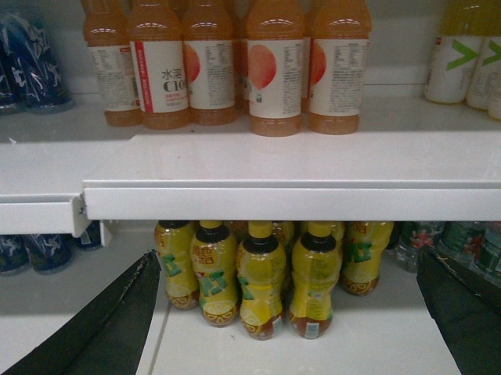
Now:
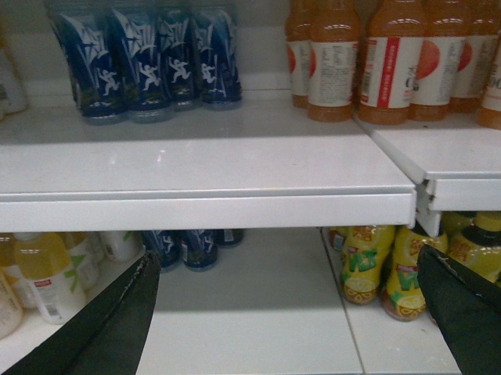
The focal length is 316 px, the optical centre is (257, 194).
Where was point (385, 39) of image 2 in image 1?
[133, 43]
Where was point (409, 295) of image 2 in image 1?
[210, 301]
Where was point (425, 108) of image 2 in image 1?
[204, 112]
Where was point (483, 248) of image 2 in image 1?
[251, 255]
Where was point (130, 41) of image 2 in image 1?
out of view
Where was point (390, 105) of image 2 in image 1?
[154, 110]
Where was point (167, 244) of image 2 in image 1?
[9, 248]
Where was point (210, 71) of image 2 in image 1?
[20, 75]
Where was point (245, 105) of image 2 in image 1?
[72, 108]
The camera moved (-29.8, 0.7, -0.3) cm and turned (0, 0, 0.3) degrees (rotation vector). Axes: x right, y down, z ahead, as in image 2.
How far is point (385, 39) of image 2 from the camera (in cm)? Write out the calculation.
Match in image 1: (133, 43)
Lens distortion: small
Corrected for the turn = (133, 43) rotated by (0, 0, -0.3) degrees = (132, 44)
Shift in x = 132 - 385 = -253 px
Pixels from centre = 132 - 257 = -125 px
Depth = (focal length * move right - pixels from centre * move ahead) / shift = (316 * (-29.8) - (-125) * (-0.3)) / (-253) = (-9416.8 - 37.5) / (-253) = -9454.3 / (-253) = 37.4 cm
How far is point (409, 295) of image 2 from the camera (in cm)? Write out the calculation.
Match in image 1: (210, 301)
Lens distortion: small
Corrected for the turn = (210, 301) rotated by (0, 0, -0.3) degrees = (211, 301)
Shift in x = 211 - 409 = -198 px
Pixels from centre = 211 - 257 = -46 px
Depth = (focal length * move right - pixels from centre * move ahead) / shift = (316 * (-29.8) - (-46) * (-0.3)) / (-198) = (-9416.8 - 13.8) / (-198) = -9430.6 / (-198) = 47.6 cm
